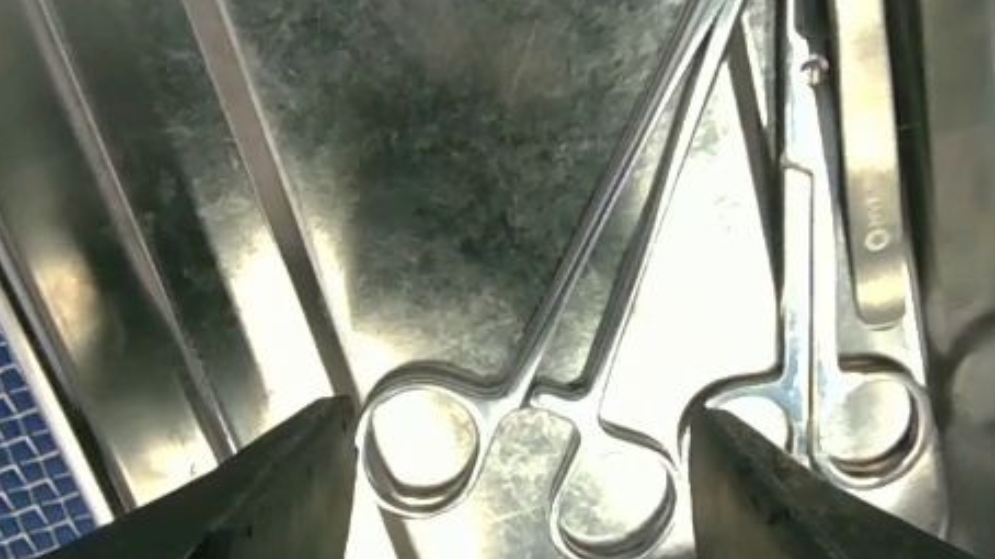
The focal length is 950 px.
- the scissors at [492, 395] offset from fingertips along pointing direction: 1.0 inches
